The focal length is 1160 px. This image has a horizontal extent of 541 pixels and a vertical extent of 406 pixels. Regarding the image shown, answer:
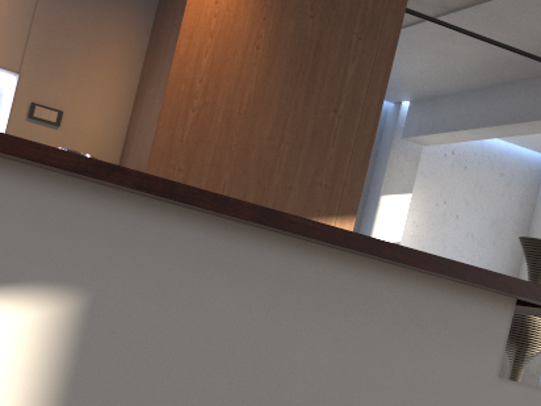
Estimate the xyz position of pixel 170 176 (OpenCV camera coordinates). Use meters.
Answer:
(-0.46, -0.12, 5.37)

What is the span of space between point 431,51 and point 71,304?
10.3 meters

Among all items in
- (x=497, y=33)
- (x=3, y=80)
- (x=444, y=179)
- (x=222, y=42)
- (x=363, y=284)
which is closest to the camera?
(x=363, y=284)

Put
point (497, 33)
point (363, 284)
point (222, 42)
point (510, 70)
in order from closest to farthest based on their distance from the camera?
1. point (363, 284)
2. point (222, 42)
3. point (497, 33)
4. point (510, 70)

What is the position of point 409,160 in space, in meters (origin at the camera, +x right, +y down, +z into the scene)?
(1.88, -0.57, 15.86)

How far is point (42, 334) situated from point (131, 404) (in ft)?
1.02

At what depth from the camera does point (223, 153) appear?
547cm

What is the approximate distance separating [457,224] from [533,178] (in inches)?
56.6

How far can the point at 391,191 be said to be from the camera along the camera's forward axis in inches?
620

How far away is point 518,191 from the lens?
55.5ft

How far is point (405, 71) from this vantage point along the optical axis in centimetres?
1409

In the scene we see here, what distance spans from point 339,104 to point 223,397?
2686 millimetres

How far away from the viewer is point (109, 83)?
585cm

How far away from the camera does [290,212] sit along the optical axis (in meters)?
5.58

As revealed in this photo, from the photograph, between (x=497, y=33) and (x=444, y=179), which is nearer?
(x=497, y=33)

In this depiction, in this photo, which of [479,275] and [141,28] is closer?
[479,275]

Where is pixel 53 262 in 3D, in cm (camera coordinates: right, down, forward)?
(-57, 16, 307)

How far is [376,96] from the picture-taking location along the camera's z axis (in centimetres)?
575

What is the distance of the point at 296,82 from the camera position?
5603 mm

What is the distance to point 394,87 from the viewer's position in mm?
15056

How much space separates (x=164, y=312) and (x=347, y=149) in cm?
266

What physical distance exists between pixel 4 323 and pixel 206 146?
251 centimetres

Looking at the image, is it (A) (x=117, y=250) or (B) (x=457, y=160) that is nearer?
(A) (x=117, y=250)
